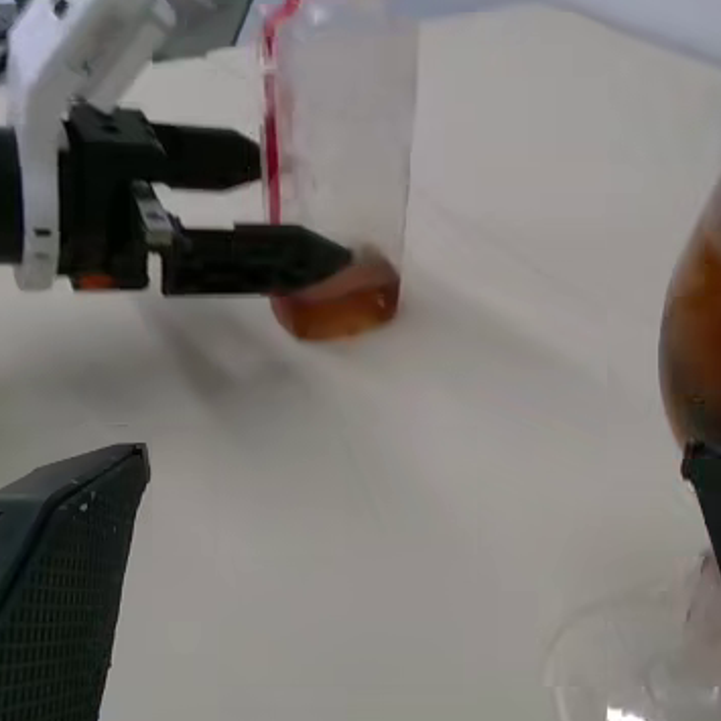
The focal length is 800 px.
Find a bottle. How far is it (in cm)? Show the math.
Pixel: (340, 57)
Edges: (263, 139), (411, 139)
Size in pixels = 411 - 263 = 148 px
True size ≈ 6.0 cm
Distance = focal length * true size / size in pixels = 800 * 6.0 / 148 = 32.4 cm
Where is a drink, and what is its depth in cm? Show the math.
Pixel: (350, 303)
Edges: (290, 330), (399, 275)
Size in pixels = sqrt((399 - 290)^2 + (330 - 275)^2) = 122 px
True size ≈ 5.5 cm
Distance = focal length * true size / size in pixels = 800 * 5.5 / 122 = 36.1 cm
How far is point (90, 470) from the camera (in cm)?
8.8
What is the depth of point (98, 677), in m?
0.085
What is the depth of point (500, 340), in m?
0.373
